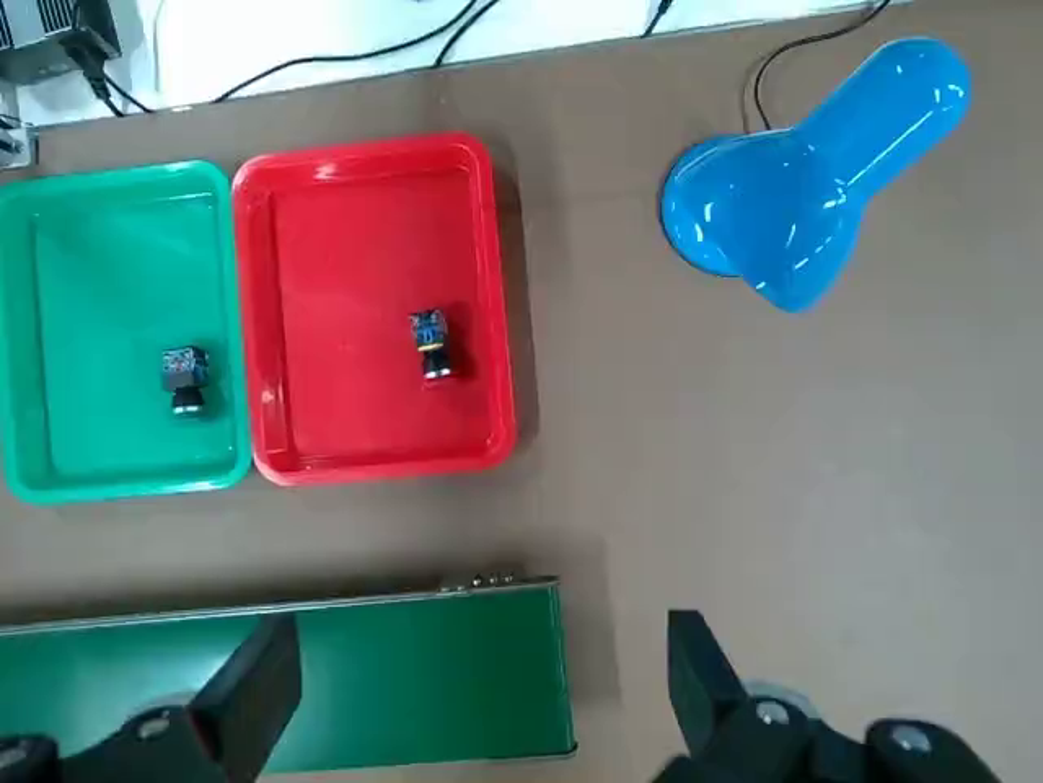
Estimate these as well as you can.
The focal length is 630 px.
Input: Stitching this image onto the right end of a panorama, would the green tray at (119, 327) sit nearer the stitch line than the far edge?
A) no
B) yes
Output: B
Input: If the wrist turned the camera away from the blue lamp, would it be turning left or right?
A) right
B) left
Output: B
